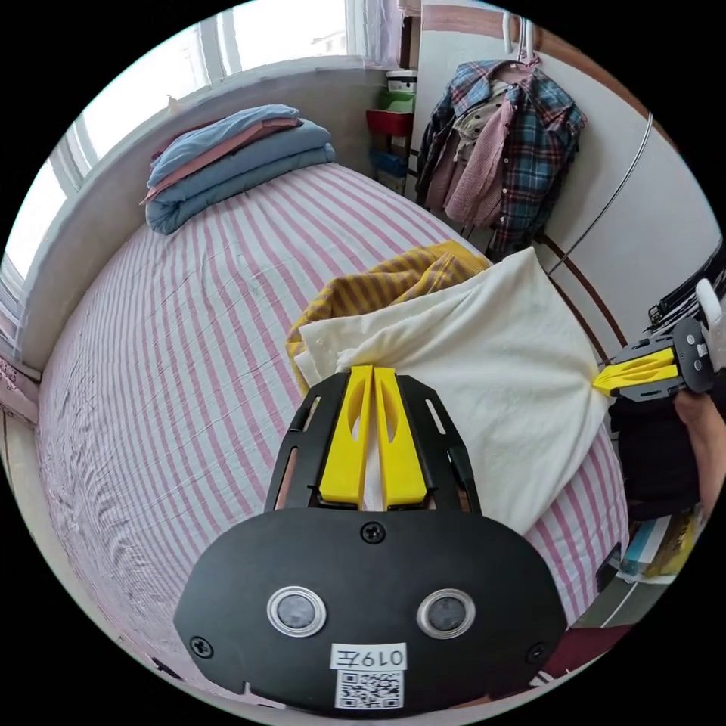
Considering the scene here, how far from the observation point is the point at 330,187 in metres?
0.34

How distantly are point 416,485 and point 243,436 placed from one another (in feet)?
0.76

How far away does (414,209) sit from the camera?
30.9cm

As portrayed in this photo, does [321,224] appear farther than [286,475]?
Yes

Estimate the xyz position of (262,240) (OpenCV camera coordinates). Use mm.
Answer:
(-172, -209, 293)

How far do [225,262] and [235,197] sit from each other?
0.849 feet

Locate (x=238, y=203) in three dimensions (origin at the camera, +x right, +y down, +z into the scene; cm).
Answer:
(-28.8, -36.9, 34.1)

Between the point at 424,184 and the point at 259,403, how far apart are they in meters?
0.90

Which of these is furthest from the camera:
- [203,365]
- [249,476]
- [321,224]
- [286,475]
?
[321,224]

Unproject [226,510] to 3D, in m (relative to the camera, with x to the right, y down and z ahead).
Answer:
(-0.173, 0.178, 0.192)

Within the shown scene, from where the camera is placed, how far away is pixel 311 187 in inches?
13.45

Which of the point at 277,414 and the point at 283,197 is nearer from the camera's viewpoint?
the point at 277,414

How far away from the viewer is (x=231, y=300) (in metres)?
0.27

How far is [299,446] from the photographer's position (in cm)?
7.6

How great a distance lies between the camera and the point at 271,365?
244mm

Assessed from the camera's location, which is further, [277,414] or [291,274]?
[291,274]

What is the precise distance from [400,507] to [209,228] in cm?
55.1

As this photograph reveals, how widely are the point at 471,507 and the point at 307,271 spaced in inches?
12.05

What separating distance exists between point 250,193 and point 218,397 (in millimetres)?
469

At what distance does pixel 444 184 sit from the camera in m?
0.55

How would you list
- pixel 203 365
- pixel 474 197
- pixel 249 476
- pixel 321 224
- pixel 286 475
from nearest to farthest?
pixel 286 475 → pixel 249 476 → pixel 203 365 → pixel 321 224 → pixel 474 197

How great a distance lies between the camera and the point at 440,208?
66.1 centimetres

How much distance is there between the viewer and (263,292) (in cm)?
26.8
